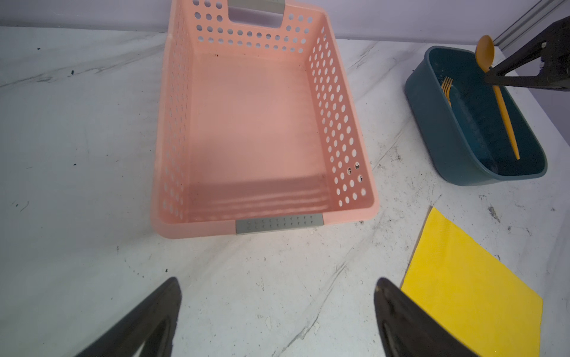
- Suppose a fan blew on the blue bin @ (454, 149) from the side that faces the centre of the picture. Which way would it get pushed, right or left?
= right
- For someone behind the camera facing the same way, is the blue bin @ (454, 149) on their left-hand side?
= no
